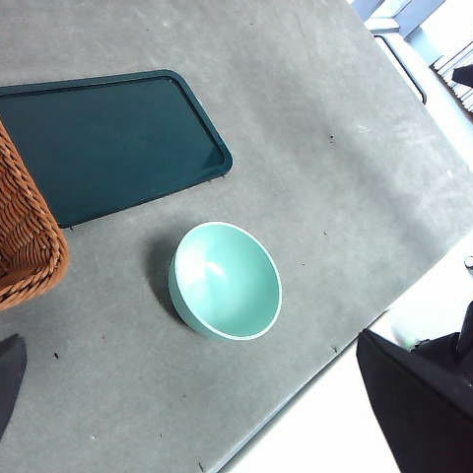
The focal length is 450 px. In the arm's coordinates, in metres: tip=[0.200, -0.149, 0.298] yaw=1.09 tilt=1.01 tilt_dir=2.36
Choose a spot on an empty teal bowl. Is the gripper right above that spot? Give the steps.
Empty teal bowl: pixel (226, 281)
Spot straight below the gripper: (38, 466)
Gap right in the image: about 0.162 m
Gap up in the image: about 0.185 m
Image right, in the arm's axes = (cos(yaw), sin(yaw)) = (cos(1.09), sin(1.09)) = (0.462, 0.887)
Image up, in the arm's axes = (-sin(yaw), cos(yaw)) = (-0.887, 0.462)
Move = gap right * image right + gap up * image up = 0.162 * (0.462, 0.887) + 0.185 * (-0.887, 0.462) = (-0.089, 0.229) m
Goal = tip + move = (0.200, -0.149) + (-0.089, 0.229) = (0.111, 0.080) m
Distance to move = sqrt((-0.089)^2 + 0.229^2) = 0.246 m
Lined up (within 0.02 m)? 0.246 >= 0.02, so no
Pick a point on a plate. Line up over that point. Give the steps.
Plate: pixel (102, 138)
Spot straight below the gripper: (38, 466)
Gap right in the image: about 0.007 m
Gap up in the image: about 0.320 m
Image right, in the arm's axes = (cos(yaw), sin(yaw)) = (cos(1.09), sin(1.09)) = (0.462, 0.887)
Image up, in the arm's axes = (-sin(yaw), cos(yaw)) = (-0.887, 0.462)
Move = gap right * image right + gap up * image up = 0.007 * (0.462, 0.887) + 0.320 * (-0.887, 0.462) = (-0.281, 0.154) m
Goal = tip + move = (0.200, -0.149) + (-0.281, 0.154) = (-0.081, 0.005) m
Distance to move = sqrt((-0.281)^2 + 0.154^2) = 0.320 m
Lined up before the move (within 0.02 m)? 0.320 >= 0.02, so no
